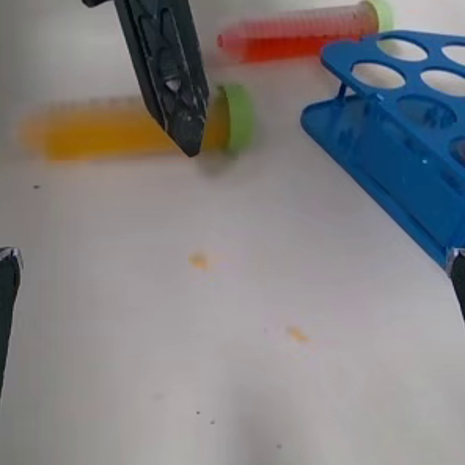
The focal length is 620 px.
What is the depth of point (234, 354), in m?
0.233
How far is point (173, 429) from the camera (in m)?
0.210
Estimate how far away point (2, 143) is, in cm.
30.8
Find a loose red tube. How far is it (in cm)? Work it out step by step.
Position in the image: (297, 30)
Opposite edges: (219, 49), (391, 20)
Span in pixels = sqrt((391 - 219)^2 + (49 - 20)^2) = 174 px
Physical span ≈ 11.1 cm
Distance from the camera = focal length * physical span / span in pixels = 620 * 11.1 / 174 = 39.6 cm
